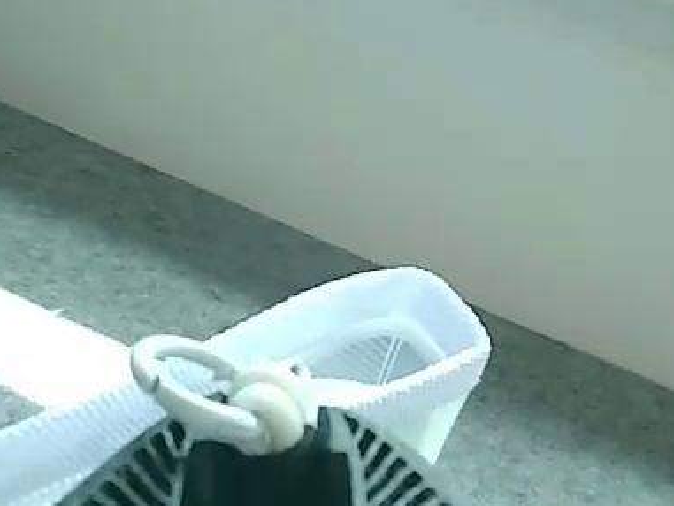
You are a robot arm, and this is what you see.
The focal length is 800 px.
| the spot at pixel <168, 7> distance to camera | 53.9 centimetres |
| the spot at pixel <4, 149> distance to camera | 56.2 centimetres |
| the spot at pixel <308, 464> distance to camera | 11.0 centimetres |
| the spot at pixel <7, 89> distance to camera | 61.4 centimetres |
